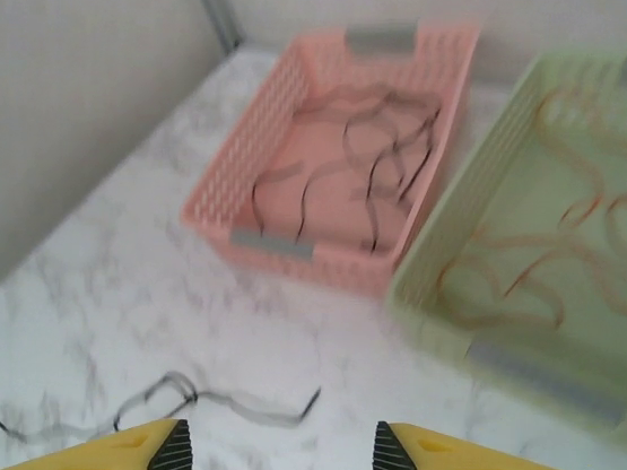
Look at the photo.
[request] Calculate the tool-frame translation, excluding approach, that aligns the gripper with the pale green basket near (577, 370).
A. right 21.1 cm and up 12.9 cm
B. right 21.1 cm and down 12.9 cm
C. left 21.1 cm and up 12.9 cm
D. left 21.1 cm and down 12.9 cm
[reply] B.
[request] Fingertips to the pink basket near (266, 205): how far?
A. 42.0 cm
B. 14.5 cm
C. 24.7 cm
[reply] A.
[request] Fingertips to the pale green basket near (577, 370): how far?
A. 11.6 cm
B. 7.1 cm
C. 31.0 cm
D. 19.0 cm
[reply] C.
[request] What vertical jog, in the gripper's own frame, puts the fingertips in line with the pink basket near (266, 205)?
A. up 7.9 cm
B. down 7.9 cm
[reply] B.
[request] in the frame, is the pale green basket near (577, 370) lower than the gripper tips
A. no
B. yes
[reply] A.
